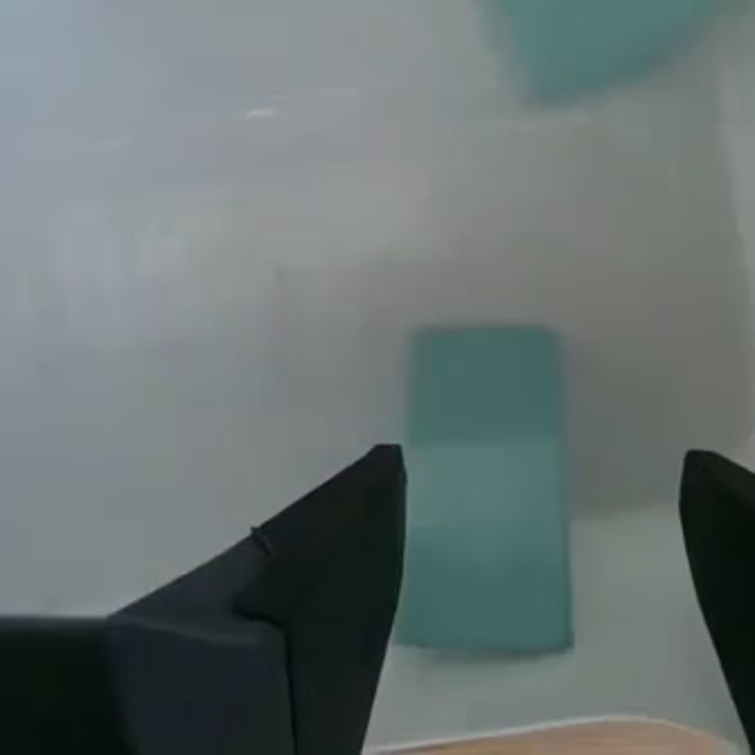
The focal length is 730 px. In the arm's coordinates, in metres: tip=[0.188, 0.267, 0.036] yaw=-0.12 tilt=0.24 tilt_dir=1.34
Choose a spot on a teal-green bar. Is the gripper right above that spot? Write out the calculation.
Teal-green bar: at (485, 485)
Where the gripper would land: (519, 429)
Gap right in the image ≈ -0.007 m
Gap up in the image ≈ -0.012 m
Image right, in the arm's axes = (cos(yaw), sin(yaw)) = (cos(-0.12), sin(-0.12)) = (0.993, -0.120)
Image up, in the arm's axes = (-sin(yaw), cos(yaw)) = (0.120, 0.993)
Move = gap right × image right + gap up × image up = -0.007 × (0.993, -0.120) + (-0.012) × (0.120, 0.993) = (-0.008, -0.011) m
Goal = tip + move = (0.188, 0.267) + (-0.008, -0.011) = (0.180, 0.256) m
Distance to move = √((-0.008)² + (-0.011)²) = 0.014 m
Lined up (within 0.02 m)? 0.014 < 0.02, so yes
